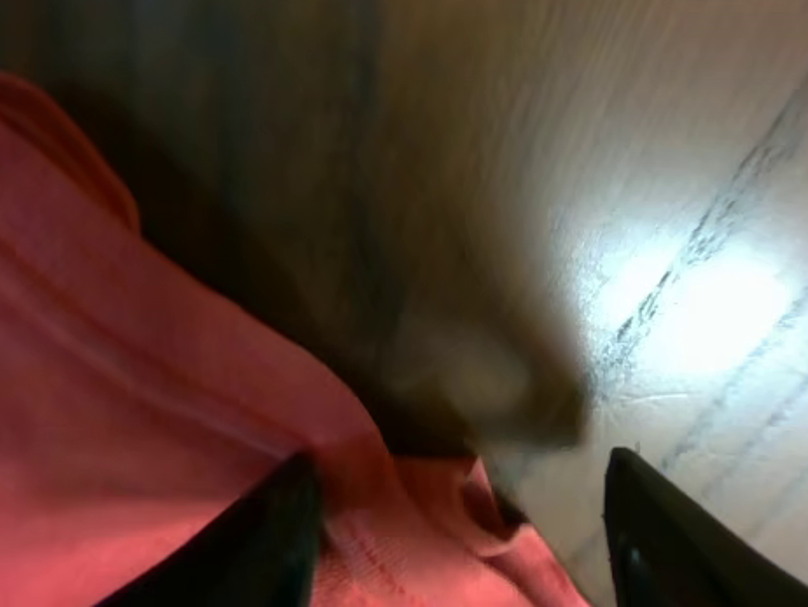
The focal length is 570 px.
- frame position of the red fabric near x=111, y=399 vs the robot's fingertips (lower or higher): higher
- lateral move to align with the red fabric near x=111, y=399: 0.050 m left
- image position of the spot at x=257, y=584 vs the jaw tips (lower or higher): lower
